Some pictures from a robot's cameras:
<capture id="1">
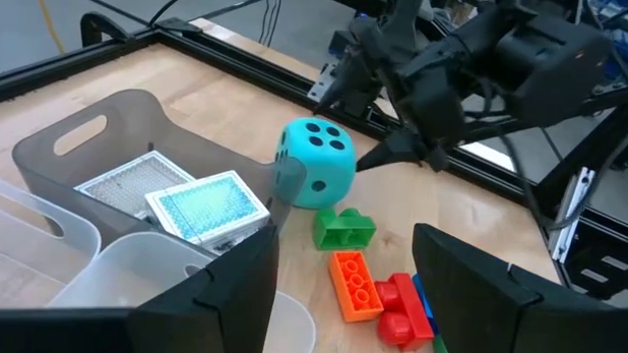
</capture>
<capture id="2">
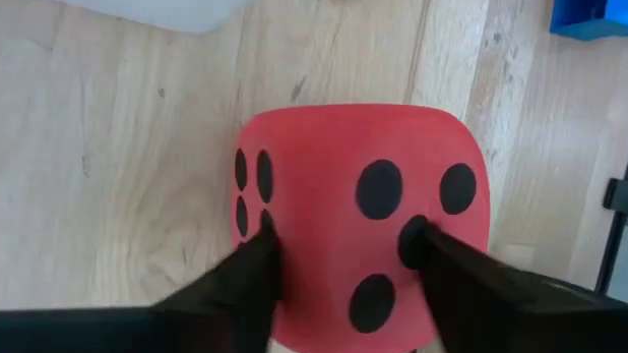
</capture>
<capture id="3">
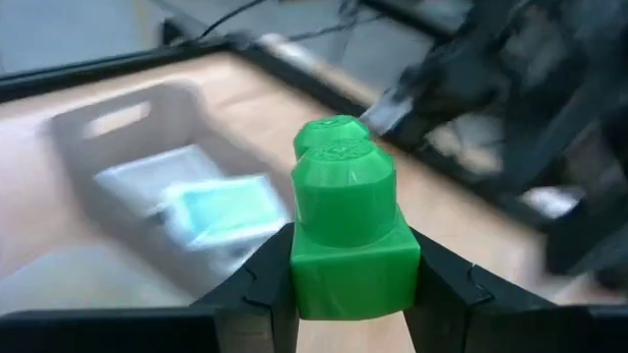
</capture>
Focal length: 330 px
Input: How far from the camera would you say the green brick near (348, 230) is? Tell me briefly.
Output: 0.08 m from the camera.
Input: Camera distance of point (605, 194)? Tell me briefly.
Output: 0.18 m.
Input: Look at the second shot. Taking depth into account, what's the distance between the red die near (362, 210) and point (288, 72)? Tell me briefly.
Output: I get 0.09 m.
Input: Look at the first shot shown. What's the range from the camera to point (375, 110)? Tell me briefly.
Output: Roughly 0.58 m.
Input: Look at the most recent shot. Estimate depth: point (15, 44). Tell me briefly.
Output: Estimated at 1.73 m.
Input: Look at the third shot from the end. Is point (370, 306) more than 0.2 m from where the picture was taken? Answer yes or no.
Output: Yes.
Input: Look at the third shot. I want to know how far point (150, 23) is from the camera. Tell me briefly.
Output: It's about 2.45 m away.
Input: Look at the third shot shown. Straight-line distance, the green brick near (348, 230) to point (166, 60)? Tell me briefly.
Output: The distance is about 0.52 m.
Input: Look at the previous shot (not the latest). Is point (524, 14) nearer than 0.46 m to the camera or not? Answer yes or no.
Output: Yes.
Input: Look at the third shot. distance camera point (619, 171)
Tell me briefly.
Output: Its depth is about 0.18 m.
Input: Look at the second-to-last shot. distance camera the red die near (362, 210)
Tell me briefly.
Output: Somewhere near 0.08 m.
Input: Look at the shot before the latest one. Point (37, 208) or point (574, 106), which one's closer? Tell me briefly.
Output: point (37, 208)
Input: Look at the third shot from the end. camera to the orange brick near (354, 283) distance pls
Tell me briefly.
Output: Its depth is about 0.31 m.
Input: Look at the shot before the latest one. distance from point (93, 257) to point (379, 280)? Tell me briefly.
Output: roughly 0.12 m
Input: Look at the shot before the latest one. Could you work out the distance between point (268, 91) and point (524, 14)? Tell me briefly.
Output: Around 0.16 m.
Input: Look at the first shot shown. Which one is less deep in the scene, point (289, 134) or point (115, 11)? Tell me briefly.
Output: That would be point (289, 134).
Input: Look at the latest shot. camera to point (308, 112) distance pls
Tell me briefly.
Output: Somewhere near 0.54 m.
